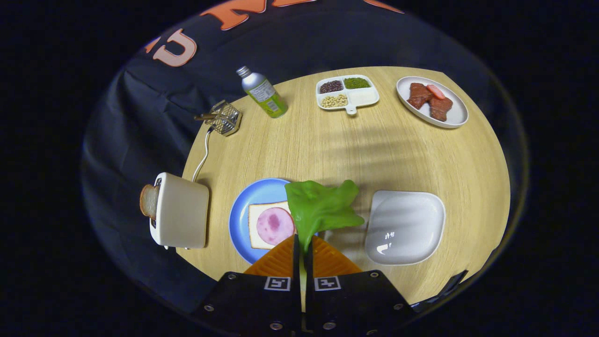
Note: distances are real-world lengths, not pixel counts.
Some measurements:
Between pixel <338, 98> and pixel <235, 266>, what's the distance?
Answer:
Going straight from pixel <338, 98> to pixel <235, 266> covers 56.2cm.
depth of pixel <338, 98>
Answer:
Seen from the camera, pixel <338, 98> lies at a depth of 34.0cm.
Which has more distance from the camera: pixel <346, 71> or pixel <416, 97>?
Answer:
Out of pixel <416, 97> and pixel <346, 71>, the one further from the camera is pixel <346, 71>.
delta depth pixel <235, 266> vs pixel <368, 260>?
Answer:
The camera's distance to pixel <235, 266> is greater than its distance to pixel <368, 260> by 9.1cm.
